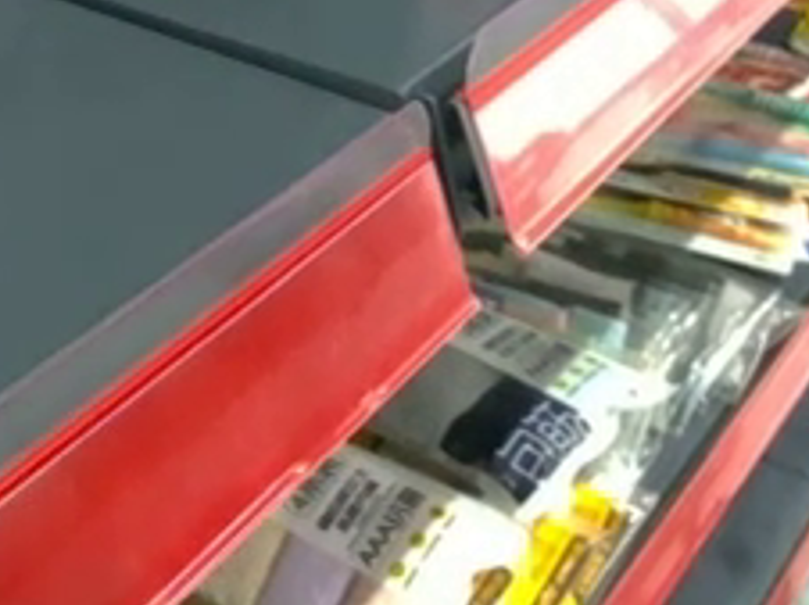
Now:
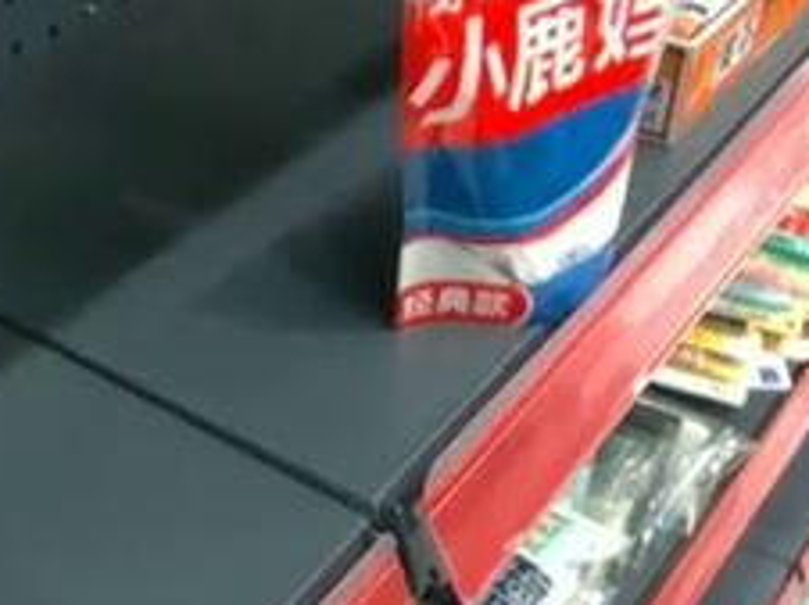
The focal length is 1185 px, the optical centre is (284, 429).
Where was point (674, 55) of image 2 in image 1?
out of view
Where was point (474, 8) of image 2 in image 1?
out of view
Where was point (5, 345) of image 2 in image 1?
out of view
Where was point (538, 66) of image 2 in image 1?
out of view
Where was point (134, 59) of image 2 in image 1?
out of view
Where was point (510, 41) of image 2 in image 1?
out of view
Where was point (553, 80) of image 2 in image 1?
out of view
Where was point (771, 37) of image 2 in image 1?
out of view
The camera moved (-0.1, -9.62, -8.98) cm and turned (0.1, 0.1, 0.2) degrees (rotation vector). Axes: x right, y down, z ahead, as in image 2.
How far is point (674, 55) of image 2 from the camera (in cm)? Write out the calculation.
Match in image 1: out of view, so can't triangulate
Depth ≈ 47.3 cm
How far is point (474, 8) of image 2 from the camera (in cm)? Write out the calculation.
Match in image 1: out of view, so can't triangulate
Depth ≈ 32.2 cm
